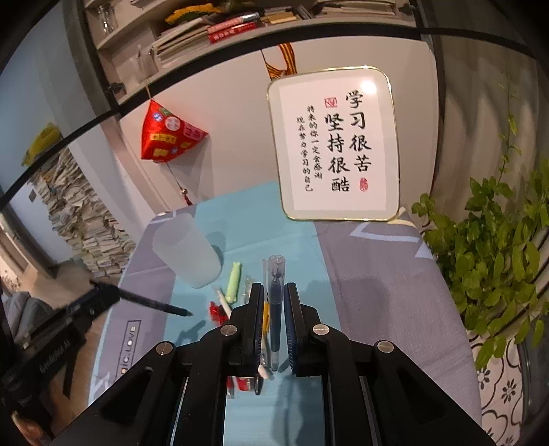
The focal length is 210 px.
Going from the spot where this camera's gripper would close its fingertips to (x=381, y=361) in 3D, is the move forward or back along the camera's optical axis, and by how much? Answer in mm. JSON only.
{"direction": "back", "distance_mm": 72}

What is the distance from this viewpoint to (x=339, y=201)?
0.313 m

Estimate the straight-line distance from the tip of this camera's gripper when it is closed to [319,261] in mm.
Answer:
169

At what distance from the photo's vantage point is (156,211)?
2.379ft

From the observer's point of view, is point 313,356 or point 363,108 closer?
point 313,356

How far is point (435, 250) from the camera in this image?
44.1 centimetres

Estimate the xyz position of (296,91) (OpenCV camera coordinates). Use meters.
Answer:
(0.036, -0.219, 0.270)

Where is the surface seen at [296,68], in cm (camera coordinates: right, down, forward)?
(6.2, -43.9, 43.0)

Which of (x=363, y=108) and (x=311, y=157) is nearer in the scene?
(x=363, y=108)

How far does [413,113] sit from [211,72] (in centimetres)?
62.0

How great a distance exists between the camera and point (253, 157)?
63.3cm

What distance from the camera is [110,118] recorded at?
46.8 cm

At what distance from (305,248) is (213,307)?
15.8 cm

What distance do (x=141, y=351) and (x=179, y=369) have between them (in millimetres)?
284

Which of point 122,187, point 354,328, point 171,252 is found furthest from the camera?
point 122,187

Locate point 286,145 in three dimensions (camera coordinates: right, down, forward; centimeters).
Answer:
(2.1, -14.0, 31.1)

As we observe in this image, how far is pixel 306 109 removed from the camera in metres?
0.276

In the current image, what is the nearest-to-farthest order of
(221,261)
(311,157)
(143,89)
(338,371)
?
(338,371) → (311,157) → (221,261) → (143,89)

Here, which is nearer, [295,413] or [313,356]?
[313,356]

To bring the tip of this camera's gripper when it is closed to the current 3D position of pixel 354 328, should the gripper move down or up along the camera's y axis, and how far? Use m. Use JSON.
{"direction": "down", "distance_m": 0.069}

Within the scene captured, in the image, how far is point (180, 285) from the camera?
325 millimetres

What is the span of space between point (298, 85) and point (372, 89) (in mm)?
114

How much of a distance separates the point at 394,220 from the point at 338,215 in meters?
0.092

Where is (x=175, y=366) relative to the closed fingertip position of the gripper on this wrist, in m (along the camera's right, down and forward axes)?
(-0.037, 0.012, -0.068)

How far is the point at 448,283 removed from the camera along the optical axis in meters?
0.386

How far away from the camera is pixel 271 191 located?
44.4cm

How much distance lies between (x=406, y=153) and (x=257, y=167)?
0.523 metres
